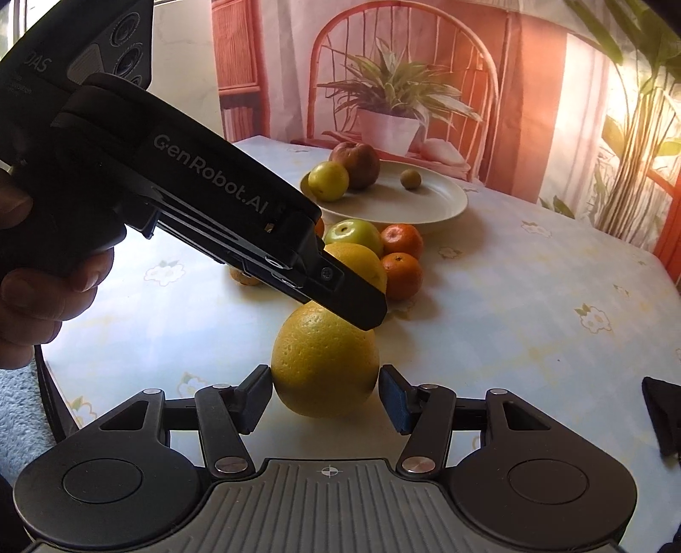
Input: is the spot at pixel (121, 133) closer than 0.1 m to the camera
A: Yes
B: No
Output: A
Input: i need the depth for the spot at pixel (513, 418)
A: 0.76 m
B: 0.07 m
C: 0.16 m
D: 0.35 m
Output: B
Input: What's the camera's distance to the spot at pixel (60, 374)?
A: 0.30 m
B: 0.11 m
C: 0.18 m
Output: C
Input: Please tell me the depth of the spot at pixel (429, 527) as seen from the camera.
A: 0.04 m
B: 0.02 m
Output: A
Input: Quick one: the spot at pixel (118, 373) nearer the lens than the spot at pixel (540, 275)?
A: No
B: Yes
Output: B
Input: From this vantage point, how far off is the spot at pixel (371, 211)?
A: 0.17 m
B: 0.24 m
C: 0.34 m
Output: C
